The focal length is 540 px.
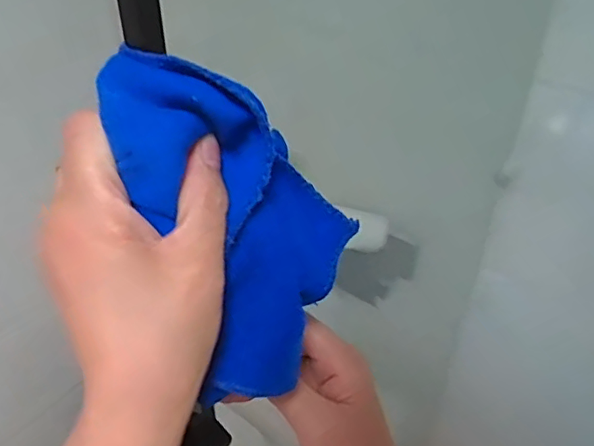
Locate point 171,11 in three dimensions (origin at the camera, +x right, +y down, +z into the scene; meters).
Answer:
(-0.192, -0.324, 0.837)

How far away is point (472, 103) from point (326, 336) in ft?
1.554

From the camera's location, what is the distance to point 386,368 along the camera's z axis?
3.051 ft

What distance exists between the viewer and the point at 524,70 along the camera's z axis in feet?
2.013

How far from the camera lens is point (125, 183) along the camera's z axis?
0.666 ft

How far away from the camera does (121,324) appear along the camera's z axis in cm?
19.0

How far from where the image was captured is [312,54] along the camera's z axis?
0.788 metres

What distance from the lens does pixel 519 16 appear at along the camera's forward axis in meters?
0.587

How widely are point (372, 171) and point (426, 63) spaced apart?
206 mm

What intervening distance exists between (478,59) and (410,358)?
0.502 m

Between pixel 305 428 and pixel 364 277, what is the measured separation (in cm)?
62.2

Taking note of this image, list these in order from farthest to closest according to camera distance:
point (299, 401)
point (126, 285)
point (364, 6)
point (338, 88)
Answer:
point (338, 88) → point (364, 6) → point (299, 401) → point (126, 285)

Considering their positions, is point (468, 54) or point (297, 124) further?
point (297, 124)

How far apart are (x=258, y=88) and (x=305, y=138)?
0.354 ft

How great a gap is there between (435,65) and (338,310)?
0.443m

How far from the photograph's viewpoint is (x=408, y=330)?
90.8cm

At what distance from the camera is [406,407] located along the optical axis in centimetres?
92.0

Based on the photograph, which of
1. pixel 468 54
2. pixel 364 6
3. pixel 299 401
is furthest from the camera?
pixel 364 6

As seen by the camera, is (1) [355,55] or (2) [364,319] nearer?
(1) [355,55]

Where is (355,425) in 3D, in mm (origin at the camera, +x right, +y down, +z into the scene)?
(32, 111, 298)

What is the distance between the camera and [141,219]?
20.2cm

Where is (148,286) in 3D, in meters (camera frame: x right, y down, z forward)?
(-0.053, 0.023, 0.194)

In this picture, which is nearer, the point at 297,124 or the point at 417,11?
the point at 417,11
